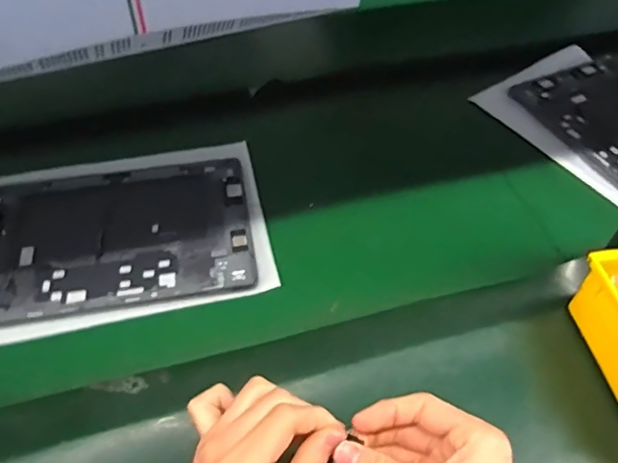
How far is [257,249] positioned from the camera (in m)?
0.50

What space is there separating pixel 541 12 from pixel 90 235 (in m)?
0.80

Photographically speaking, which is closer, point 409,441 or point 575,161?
point 409,441

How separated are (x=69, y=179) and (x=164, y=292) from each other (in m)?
0.18

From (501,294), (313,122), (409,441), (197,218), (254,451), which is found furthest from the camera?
(313,122)

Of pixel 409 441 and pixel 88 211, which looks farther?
pixel 88 211

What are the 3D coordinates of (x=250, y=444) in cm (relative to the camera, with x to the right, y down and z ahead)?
(-3.3, 11.9, 29.4)

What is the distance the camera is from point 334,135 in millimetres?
737

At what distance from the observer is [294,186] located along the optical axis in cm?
74.3

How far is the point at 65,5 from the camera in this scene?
1.782ft

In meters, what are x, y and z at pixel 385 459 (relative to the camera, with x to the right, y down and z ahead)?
(0.045, 0.134, 0.308)

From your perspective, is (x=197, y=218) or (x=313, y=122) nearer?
(x=197, y=218)

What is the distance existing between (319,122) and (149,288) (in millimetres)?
357

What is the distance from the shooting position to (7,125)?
0.59 metres

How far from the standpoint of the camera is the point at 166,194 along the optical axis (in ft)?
1.80

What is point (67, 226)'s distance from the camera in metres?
0.52

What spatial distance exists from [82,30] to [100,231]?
217 millimetres

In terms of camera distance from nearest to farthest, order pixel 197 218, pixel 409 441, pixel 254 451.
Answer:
1. pixel 254 451
2. pixel 409 441
3. pixel 197 218

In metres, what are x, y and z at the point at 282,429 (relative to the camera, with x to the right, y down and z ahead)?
(-0.015, 0.113, 0.300)

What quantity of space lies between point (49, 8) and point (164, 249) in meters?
0.27

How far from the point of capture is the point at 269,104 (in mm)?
671

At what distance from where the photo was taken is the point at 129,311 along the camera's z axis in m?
0.46

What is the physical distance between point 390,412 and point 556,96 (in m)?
0.50
